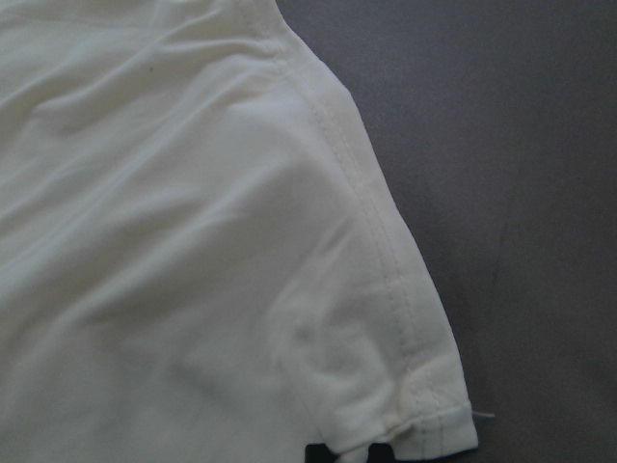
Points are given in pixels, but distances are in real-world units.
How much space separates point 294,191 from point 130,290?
0.079 metres

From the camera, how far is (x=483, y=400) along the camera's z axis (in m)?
0.153

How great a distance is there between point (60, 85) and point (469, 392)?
9.84 inches

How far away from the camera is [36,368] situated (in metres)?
0.180

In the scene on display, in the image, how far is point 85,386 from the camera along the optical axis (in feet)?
0.577

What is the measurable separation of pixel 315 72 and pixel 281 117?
0.102 ft

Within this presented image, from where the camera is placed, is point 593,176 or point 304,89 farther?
point 304,89

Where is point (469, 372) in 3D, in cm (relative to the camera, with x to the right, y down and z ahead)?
(5.6, 5.0, 15.7)

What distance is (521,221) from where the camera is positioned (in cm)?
17.1

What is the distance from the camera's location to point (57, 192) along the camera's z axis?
8.48 inches

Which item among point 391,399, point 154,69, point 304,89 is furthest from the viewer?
point 154,69

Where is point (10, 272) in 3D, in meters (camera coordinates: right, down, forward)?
(-0.128, 0.018, 0.190)

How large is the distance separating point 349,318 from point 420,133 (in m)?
0.087

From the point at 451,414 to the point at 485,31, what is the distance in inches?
6.53

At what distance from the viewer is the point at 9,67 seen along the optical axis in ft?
0.832

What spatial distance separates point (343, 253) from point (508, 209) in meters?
0.067

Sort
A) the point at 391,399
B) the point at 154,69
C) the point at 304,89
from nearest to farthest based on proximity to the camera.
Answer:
the point at 391,399 < the point at 304,89 < the point at 154,69

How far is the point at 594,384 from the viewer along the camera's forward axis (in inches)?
5.80

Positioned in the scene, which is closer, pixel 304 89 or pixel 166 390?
pixel 166 390

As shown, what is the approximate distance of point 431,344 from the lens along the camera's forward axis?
155 mm

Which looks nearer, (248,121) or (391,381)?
(391,381)

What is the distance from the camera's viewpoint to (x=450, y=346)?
15.2cm

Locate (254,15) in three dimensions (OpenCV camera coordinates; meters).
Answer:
(-0.029, -0.111, 0.230)
